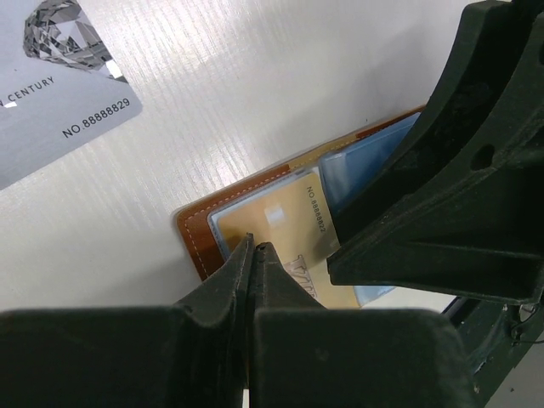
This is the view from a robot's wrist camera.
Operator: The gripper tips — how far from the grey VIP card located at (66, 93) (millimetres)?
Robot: 94 mm.
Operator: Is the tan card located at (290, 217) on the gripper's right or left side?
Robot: Right.
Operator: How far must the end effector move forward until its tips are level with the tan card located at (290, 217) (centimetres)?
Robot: 1.7 cm.
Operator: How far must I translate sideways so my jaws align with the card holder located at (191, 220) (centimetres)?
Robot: 2.8 cm to the left.
